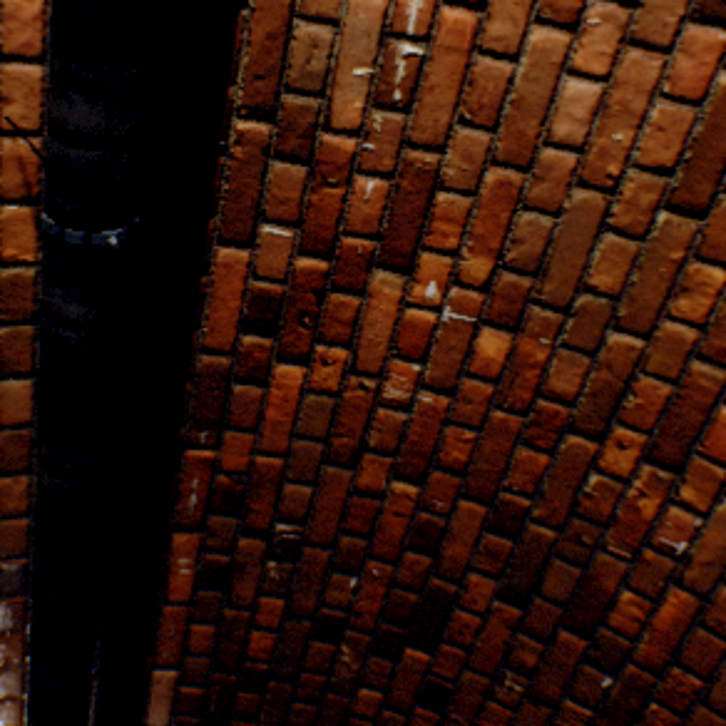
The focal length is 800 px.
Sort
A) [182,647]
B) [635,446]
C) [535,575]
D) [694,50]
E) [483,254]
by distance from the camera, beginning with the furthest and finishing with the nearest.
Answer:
[182,647]
[535,575]
[635,446]
[483,254]
[694,50]

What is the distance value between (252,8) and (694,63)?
2.86 ft

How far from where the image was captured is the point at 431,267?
1845 millimetres

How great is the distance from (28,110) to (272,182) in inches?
20.6

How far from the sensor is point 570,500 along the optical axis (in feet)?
7.13

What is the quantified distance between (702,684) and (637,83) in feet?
5.22

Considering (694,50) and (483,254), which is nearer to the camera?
(694,50)

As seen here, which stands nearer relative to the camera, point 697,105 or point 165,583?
point 697,105

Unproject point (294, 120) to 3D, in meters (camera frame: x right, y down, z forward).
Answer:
(-0.15, -0.52, 1.61)

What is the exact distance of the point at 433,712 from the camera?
109 inches

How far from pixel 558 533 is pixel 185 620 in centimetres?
116

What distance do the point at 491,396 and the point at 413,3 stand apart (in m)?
0.99

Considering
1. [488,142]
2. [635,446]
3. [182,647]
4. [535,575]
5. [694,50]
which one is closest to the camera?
[694,50]

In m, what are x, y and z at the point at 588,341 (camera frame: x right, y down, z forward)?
(0.52, -0.07, 1.90)

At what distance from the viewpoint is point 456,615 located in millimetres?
2512

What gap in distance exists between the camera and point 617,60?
1514 millimetres

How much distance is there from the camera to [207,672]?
2778mm

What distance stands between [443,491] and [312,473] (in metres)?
0.36

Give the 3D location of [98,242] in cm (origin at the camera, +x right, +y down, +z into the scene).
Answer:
(-42, -19, 122)

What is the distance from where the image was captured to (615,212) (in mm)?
1701

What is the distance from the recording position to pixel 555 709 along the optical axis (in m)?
2.59

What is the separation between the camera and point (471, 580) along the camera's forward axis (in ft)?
7.94

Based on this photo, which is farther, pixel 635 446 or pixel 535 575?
pixel 535 575
